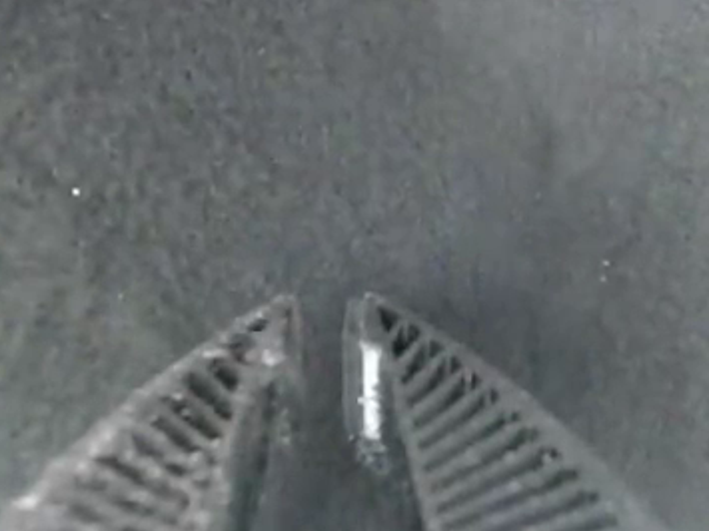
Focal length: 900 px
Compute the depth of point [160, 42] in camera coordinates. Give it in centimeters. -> 15.2 cm.
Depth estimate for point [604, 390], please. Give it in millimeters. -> 174 mm.
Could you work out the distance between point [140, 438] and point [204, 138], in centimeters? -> 6.4 cm.
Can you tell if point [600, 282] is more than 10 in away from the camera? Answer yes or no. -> No.
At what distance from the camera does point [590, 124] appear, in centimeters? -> 17.8 cm.
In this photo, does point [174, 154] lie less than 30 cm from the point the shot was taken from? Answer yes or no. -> Yes.
